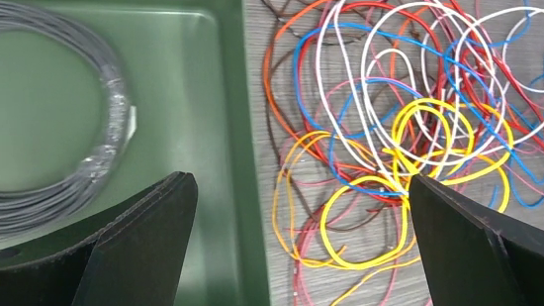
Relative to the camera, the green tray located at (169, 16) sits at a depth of 237 millimetres.
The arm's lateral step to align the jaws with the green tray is 82 millimetres to the left.
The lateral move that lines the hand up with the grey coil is 145 millimetres to the left.
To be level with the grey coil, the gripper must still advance 16 millimetres.
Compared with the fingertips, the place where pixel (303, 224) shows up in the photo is lower.
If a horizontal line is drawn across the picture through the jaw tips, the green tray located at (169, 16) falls above it.
